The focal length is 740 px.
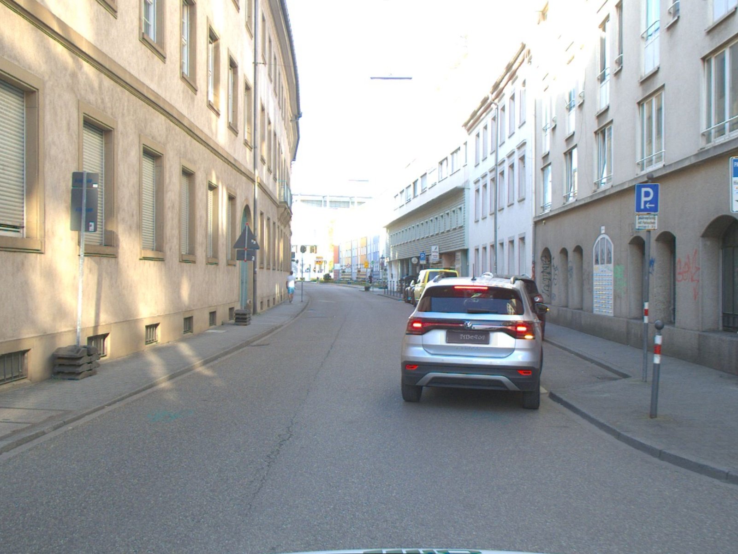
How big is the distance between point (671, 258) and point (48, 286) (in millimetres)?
11847

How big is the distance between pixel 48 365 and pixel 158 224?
6.22 m

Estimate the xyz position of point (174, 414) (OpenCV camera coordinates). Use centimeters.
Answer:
(-217, 146, 834)

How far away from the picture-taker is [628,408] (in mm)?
8705

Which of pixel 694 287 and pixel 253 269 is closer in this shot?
pixel 694 287

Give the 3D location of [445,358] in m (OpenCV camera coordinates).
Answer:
(0.90, 0.92, 8.74)

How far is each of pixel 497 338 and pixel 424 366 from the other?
0.93 meters

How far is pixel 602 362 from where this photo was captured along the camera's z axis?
14287 millimetres

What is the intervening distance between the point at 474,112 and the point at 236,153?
18.5 meters

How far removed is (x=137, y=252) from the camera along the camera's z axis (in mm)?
14936

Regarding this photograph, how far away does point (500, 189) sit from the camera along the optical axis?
34.8 metres

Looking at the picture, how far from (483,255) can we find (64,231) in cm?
2947

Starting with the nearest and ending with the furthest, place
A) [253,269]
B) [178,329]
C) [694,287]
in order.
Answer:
1. [694,287]
2. [178,329]
3. [253,269]

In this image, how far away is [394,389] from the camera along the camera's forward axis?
9.71 metres

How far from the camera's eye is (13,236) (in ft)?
32.7

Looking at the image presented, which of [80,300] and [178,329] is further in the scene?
[178,329]

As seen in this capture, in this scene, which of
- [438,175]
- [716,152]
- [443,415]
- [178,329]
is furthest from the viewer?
[438,175]

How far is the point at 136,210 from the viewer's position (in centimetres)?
1487

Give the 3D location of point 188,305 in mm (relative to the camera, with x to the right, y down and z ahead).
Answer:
(-4521, 685, 18772)

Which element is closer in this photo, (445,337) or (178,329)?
(445,337)

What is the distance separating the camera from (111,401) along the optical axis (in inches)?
369

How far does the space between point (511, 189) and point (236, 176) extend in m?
13.0

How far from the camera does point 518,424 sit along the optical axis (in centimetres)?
813
